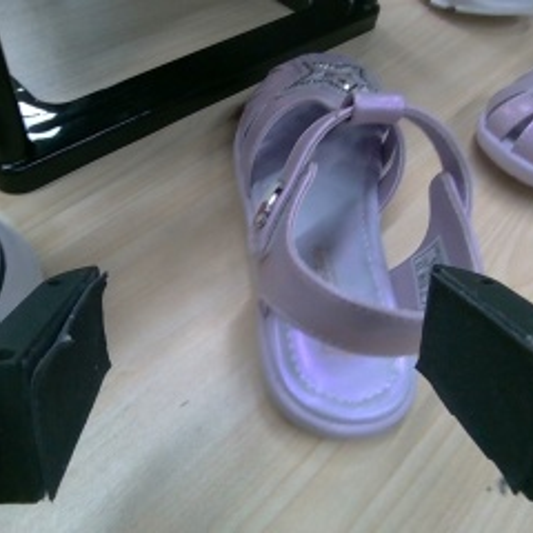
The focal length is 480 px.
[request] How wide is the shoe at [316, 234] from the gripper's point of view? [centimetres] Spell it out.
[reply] seven centimetres
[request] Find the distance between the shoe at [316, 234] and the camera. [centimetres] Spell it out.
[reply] nineteen centimetres
